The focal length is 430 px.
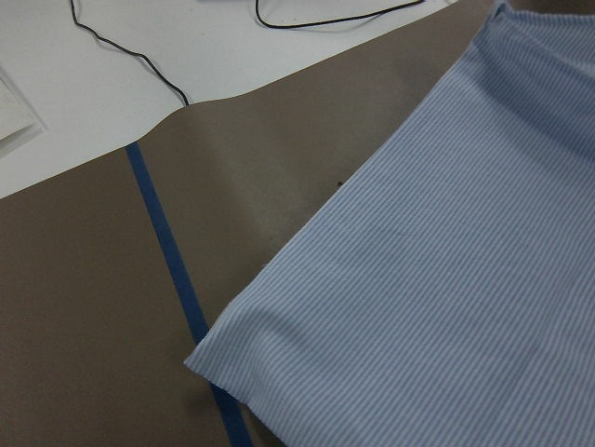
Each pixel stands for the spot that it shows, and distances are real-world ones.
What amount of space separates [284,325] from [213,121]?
180 millimetres

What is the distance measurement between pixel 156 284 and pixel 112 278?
0.030 m

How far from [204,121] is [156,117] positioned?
196mm

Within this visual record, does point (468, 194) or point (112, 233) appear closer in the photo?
point (468, 194)

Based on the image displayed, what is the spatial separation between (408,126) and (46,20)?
59.7cm

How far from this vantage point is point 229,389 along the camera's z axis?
0.224m

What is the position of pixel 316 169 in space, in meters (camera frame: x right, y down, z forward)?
(0.013, -0.039, 0.299)

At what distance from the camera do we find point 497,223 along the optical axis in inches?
10.24

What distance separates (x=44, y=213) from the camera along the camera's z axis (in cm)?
30.8

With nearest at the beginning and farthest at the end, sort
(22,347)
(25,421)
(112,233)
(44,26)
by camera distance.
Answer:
1. (25,421)
2. (22,347)
3. (112,233)
4. (44,26)

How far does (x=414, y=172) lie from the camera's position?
0.278 m

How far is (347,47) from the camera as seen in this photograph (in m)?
0.523

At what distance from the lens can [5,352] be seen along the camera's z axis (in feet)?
0.845

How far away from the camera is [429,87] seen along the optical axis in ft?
1.073

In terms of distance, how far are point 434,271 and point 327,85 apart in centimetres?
17.5

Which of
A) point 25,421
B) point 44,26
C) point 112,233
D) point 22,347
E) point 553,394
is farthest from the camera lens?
point 44,26

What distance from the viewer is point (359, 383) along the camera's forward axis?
216mm

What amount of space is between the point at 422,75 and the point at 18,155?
44.6 centimetres

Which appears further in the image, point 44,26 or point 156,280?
point 44,26

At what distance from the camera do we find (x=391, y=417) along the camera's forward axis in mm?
208

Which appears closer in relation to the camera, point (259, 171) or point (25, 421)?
point (25, 421)

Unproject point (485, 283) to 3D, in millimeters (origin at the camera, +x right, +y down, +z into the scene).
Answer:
(104, 32, 240)

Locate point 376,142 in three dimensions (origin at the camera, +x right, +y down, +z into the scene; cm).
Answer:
(5.6, -5.9, 30.6)
